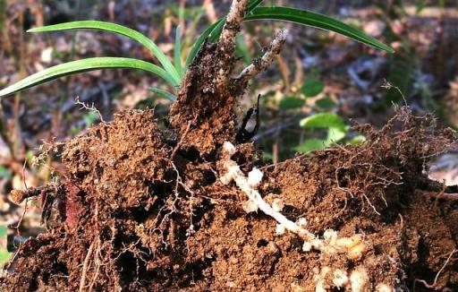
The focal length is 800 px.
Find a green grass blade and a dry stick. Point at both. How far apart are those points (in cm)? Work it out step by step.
Green grass blade: at (118, 31), depth ≈ 34.4 cm
Dry stick: at (264, 58), depth ≈ 31.9 cm
Difference in the image plane ≈ 6.3 cm
Depth difference = 34.4 − 31.9 = 2.5 cm
Distance = √(difference in the image plane² + depth difference²) = √(6.3² + 2.5²) = 6.8 cm
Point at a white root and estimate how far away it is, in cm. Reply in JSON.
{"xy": [275, 208], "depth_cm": 30.5}
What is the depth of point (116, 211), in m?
0.304
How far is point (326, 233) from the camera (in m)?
0.301
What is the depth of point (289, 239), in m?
0.307
